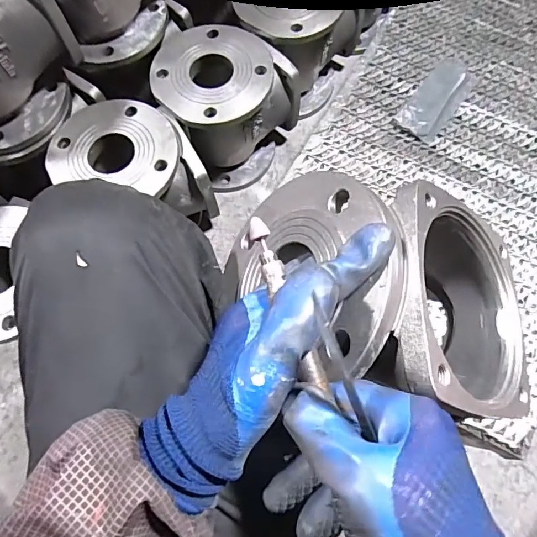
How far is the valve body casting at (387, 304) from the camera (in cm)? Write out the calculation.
Endpoints: (246, 222), (530, 403)
Real span ≈ 25.3 cm
Span in the image = √((530 − 246)² + (403 − 222)²) = 337 px
Focal length ≈ 440 px
Distance from the camera = focal length × real span ÷ span in the image = 440 × 25.3 ÷ 337 = 33.0 cm
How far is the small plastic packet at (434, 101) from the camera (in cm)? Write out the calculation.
Endpoints: (464, 64), (410, 133)
Real span ≈ 12.1 cm
Span in the image = √((464 − 410)² + (133 − 64)²) = 88 px
Distance from the camera = focal length × real span ÷ span in the image = 440 × 12.1 ÷ 88 = 60.5 cm
